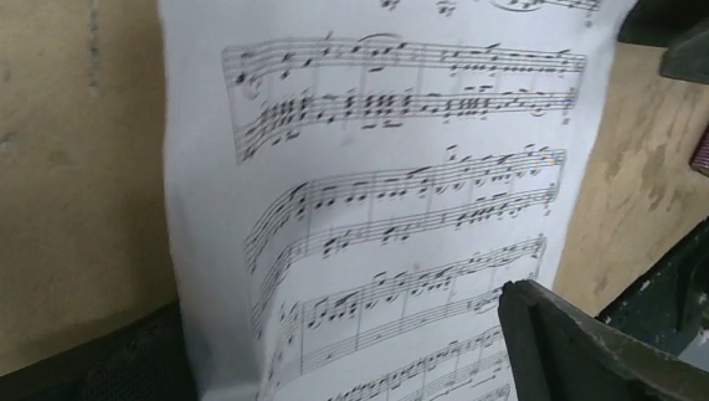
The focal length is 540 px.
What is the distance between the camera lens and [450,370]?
0.240 m

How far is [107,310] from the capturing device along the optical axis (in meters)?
0.138

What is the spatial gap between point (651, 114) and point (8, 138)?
0.905 feet

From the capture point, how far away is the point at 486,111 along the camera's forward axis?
7.57 inches

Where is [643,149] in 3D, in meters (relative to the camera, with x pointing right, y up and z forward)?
(0.157, 0.028, 0.277)

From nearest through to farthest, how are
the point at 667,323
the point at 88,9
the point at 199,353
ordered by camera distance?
the point at 88,9, the point at 199,353, the point at 667,323

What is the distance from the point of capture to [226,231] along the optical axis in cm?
14.2

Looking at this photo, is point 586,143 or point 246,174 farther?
point 586,143

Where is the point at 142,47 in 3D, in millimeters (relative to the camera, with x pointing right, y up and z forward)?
(-47, 34, 121)

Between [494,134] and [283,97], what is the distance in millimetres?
92

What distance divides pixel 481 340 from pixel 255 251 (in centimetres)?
13.9

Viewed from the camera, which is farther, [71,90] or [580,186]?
[580,186]

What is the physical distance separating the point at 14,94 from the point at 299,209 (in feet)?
0.248

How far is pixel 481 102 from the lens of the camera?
0.621 ft

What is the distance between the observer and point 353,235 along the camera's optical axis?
17.6cm

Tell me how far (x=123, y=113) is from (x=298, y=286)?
0.075 metres

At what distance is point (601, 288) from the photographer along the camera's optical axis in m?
0.308

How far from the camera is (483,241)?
22.0 centimetres

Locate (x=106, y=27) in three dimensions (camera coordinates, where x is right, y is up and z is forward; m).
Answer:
(-0.052, 0.036, 0.116)

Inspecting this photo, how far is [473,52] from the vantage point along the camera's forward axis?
0.586 feet

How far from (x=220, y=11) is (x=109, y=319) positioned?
0.081 m

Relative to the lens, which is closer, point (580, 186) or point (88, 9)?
point (88, 9)

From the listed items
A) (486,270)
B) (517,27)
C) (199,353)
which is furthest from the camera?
(486,270)
